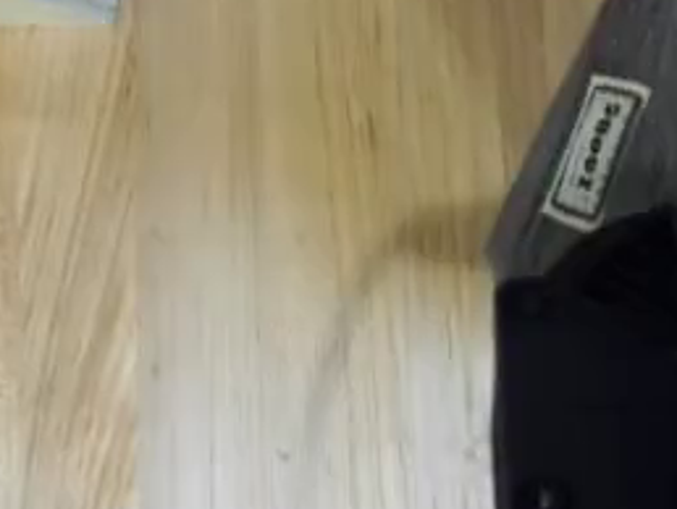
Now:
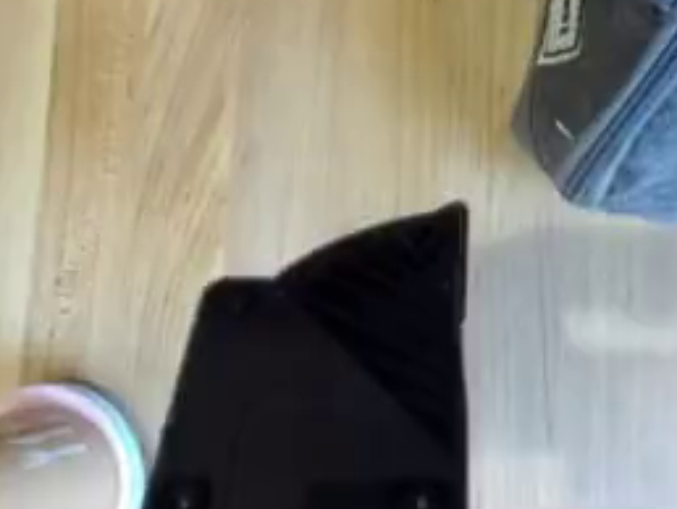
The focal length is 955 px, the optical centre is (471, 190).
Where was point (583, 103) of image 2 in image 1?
moved
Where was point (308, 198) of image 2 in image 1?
[238, 418]
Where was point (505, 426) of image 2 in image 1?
out of view
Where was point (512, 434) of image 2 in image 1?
out of view
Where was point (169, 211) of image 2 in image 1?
[67, 444]
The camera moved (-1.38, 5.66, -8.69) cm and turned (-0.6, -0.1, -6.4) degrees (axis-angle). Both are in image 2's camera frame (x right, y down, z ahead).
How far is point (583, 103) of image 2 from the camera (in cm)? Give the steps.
Same point in image 1: it moved, so can't triangulate
Estimated depth ~ 29.3 cm
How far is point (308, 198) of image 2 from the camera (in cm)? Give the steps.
Same point in image 1: (238, 418)
Lens distortion: small
Without the rotation = (238, 418) rotated by (0.6, 0.1, 6.4) degrees = (217, 380)
Parallax in y = 380 - 198 = 182 px
Pixels from centre = 380 - 190 = 190 px
Depth = (focal length * move down - pixels from centre * move ahead) / parallax = (955 * 5.66 - 190 * (-8.69)) / 182 = (5405.3 - (-1651.1)) / 182 = 7056.4 / 182 = 38.8 cm
